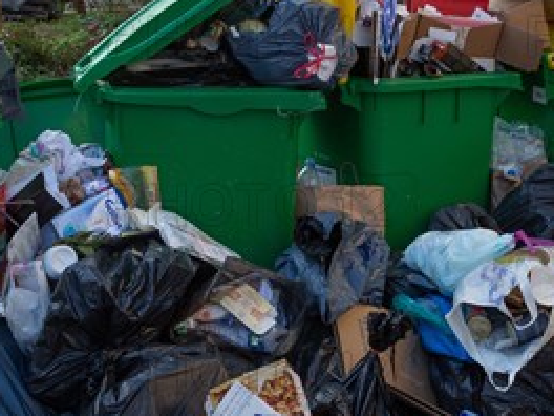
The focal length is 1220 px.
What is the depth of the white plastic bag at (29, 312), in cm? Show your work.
Edges: (24, 262), (30, 352)
True size: about 25.8 cm
Apparent size = sqrt((30 - 24)^2 + (352 - 262)^2) = 90 px
Depth = focal length * true size / apparent size = 1220 * 25.8 / 90 = 349.7 cm
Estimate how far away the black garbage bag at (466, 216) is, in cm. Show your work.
Edges: (427, 224), (495, 222)
True size: about 25.0 cm
Apparent size = sqrt((495 - 427)^2 + (224 - 222)^2) = 68 px
Depth = focal length * true size / apparent size = 1220 * 25.0 / 68 = 448.5 cm
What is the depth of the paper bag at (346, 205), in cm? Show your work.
Edges: (295, 194), (385, 210)
True size: about 31.8 cm
Apparent size = sqrt((385 - 295)^2 + (210 - 194)^2) = 91 px
Depth = focal length * true size / apparent size = 1220 * 31.8 / 91 = 426.3 cm
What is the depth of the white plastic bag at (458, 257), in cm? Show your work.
Edges: (439, 290), (512, 234)
True size: about 30.4 cm
Apparent size = sqrt((512 - 439)^2 + (290 - 234)^2) = 92 px
Depth = focal length * true size / apparent size = 1220 * 30.4 / 92 = 403.1 cm
